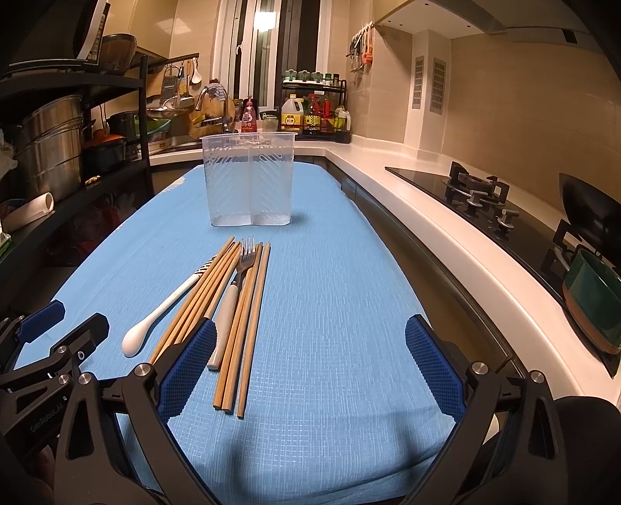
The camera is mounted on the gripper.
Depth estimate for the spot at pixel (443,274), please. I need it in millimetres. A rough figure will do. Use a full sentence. The camera is separated from the spot at pixel (443,274) by 316 mm.
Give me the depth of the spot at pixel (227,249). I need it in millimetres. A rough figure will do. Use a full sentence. The camera sees the spot at pixel (227,249) at a depth of 317 mm.
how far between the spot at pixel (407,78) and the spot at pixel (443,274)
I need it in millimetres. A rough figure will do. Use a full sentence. The estimated distance from the spot at pixel (443,274) to the spot at pixel (407,78) is 1104 mm.
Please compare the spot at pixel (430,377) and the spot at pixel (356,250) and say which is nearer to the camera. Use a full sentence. Comparing how far the spot at pixel (430,377) and the spot at pixel (356,250) are from the camera, the nearer is the spot at pixel (430,377).
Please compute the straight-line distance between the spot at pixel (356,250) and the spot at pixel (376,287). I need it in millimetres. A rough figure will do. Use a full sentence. Measured point to point, the spot at pixel (356,250) and the spot at pixel (376,287) are 85 mm apart.
